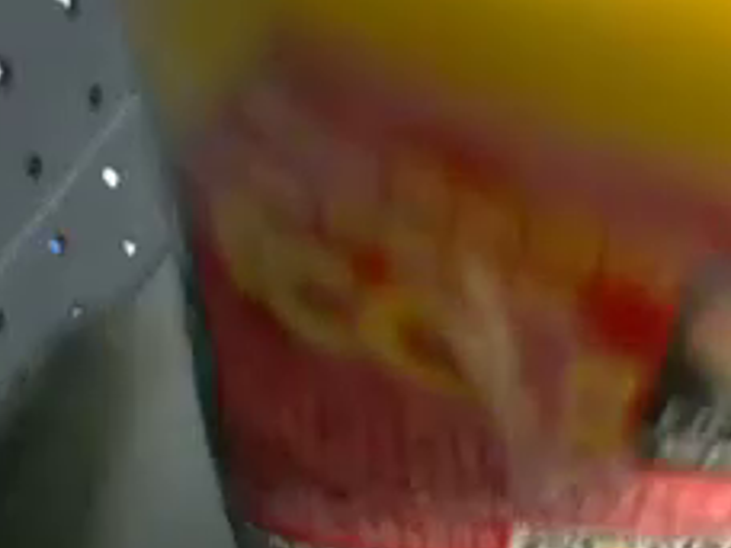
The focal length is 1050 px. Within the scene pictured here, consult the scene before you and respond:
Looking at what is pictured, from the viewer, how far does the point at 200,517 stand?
0.25m

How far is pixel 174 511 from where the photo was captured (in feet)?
0.82

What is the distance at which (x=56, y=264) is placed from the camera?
25.9cm

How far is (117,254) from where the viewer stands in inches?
11.21

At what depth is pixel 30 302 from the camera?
253 millimetres

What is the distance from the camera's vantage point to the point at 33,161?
0.24 m
